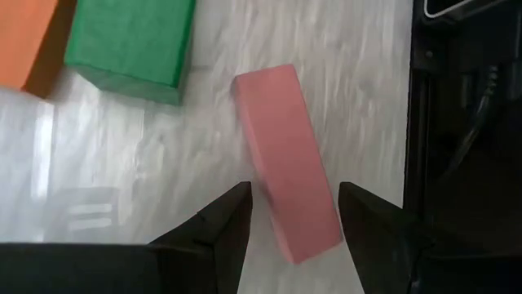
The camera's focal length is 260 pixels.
Q1. Would the orange block @ <35, 20> have a smaller row number than the long pink block @ <267, 88> in an image array where row 0 is the top?
A1. Yes.

Q2. A vertical partition drawn in the image halfway between the long pink block @ <267, 88> and the orange block @ <35, 20> splits the picture in two. Which part holds the orange block @ <35, 20>: left or right?
A2. Left.

Q3. Which side of the orange block @ <35, 20> is the inner side, facing the long pink block @ <267, 88>, in the image, right or left?
A3. Right.

